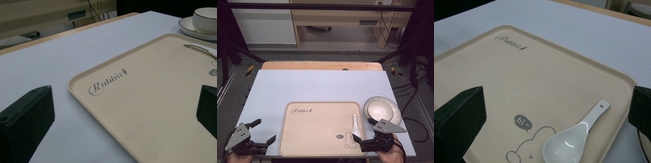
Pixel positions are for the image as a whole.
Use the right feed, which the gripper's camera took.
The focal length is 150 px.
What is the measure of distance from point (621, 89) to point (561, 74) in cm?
10.8

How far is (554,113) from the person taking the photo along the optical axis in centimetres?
22.6

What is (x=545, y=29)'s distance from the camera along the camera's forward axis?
410 mm

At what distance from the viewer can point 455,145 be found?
0.063 metres

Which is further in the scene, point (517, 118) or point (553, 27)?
point (553, 27)

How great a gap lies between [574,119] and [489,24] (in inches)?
15.22

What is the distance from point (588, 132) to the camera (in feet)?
0.659

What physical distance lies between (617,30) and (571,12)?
6.57 inches

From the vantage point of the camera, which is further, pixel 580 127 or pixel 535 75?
pixel 535 75

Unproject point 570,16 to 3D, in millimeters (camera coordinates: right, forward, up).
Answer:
(86, 458, 202)

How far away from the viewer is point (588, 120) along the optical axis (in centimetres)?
21.0

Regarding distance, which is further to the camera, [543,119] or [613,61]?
[613,61]

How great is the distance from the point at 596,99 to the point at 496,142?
165mm

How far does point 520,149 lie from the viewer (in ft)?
0.631

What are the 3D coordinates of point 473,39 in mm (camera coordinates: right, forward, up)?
(-175, 375, 106)

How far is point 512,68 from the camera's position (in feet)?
0.995

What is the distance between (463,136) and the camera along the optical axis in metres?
0.069

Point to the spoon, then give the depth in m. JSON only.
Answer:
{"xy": [570, 144], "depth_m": 0.190}
